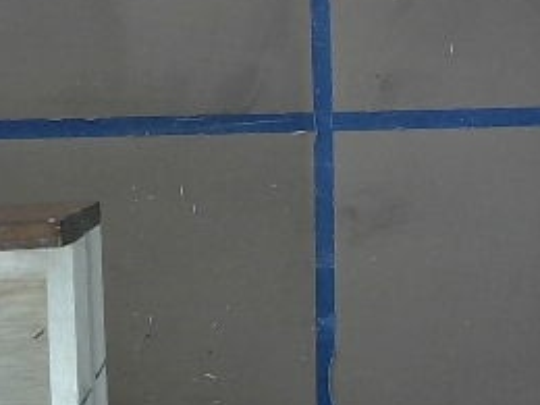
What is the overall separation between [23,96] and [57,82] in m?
0.018

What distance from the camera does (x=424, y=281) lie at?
50.1 cm

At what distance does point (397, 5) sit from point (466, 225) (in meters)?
0.118

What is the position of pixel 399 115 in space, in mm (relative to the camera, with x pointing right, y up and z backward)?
(66, 44, -488)

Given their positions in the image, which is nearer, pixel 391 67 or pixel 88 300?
pixel 88 300

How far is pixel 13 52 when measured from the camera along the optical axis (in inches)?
18.88

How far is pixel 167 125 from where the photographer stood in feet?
1.597

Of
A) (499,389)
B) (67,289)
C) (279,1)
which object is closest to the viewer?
(67,289)

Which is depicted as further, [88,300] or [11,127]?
[11,127]

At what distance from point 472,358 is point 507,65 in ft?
0.498

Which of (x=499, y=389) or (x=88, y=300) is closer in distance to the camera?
(x=88, y=300)

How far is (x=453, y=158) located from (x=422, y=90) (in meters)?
0.038

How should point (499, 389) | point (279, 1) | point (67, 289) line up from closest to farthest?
1. point (67, 289)
2. point (279, 1)
3. point (499, 389)

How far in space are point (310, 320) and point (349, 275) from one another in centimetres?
3.1

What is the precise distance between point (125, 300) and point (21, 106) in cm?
11.2

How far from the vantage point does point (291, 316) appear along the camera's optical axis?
50.2 centimetres

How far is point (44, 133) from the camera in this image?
0.486 metres

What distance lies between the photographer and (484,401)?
510mm

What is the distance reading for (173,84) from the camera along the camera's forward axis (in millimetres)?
483

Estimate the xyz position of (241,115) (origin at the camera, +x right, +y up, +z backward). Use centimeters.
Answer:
(-1.4, 4.4, -48.7)

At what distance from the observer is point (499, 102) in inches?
19.22

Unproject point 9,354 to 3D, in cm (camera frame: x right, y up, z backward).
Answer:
(-9.8, -5.7, -36.8)

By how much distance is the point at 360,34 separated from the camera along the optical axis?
0.482m
